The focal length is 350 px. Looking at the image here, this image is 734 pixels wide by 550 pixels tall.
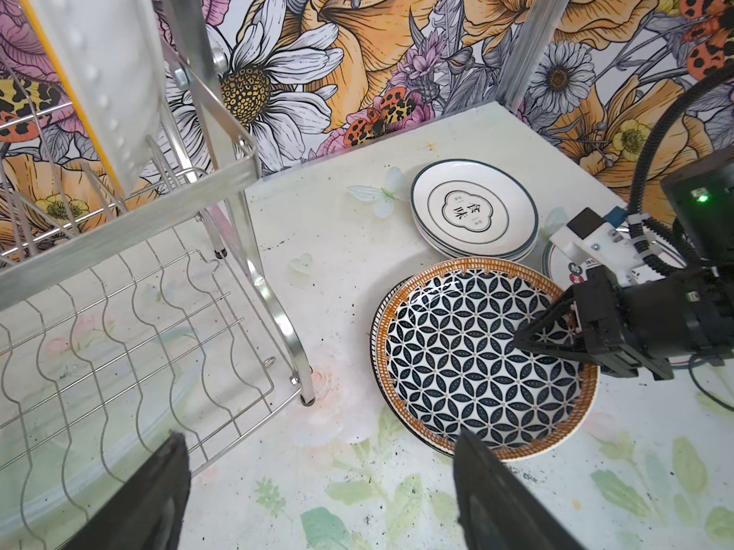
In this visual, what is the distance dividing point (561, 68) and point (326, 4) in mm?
477

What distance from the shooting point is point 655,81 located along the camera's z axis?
585 millimetres

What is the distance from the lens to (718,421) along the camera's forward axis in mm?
446

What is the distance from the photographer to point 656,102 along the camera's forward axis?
0.596 m

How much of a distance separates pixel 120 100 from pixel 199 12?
2.34 inches

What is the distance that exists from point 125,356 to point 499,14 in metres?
0.768

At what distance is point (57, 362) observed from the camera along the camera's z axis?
1.241 feet

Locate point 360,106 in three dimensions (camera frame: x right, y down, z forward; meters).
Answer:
(-0.015, -0.276, 0.602)

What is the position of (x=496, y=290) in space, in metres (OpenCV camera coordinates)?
(0.147, 0.015, 0.436)

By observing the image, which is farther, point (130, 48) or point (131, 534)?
point (130, 48)

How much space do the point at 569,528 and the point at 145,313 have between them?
50.7 centimetres

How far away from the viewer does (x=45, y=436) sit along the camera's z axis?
13.39 inches

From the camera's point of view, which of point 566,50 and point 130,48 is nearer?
point 130,48

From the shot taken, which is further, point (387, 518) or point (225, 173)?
point (387, 518)

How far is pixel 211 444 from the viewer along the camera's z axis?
1.181 feet

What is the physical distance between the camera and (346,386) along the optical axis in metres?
0.410

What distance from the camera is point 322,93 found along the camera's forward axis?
540 mm
